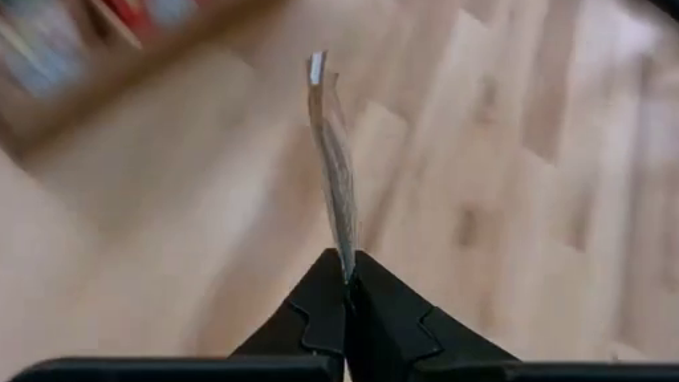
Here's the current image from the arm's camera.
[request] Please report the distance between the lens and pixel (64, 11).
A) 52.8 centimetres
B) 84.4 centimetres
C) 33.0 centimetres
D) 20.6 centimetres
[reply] D
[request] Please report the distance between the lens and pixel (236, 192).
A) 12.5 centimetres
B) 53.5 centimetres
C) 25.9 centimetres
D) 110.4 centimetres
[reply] C
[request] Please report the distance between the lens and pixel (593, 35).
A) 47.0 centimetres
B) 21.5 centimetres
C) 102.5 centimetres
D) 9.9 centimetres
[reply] A
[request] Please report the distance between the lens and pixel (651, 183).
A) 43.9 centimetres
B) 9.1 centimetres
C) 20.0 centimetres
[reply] A
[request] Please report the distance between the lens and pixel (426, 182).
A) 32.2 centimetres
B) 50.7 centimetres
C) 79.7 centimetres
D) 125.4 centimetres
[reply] A
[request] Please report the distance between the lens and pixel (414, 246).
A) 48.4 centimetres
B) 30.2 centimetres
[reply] B
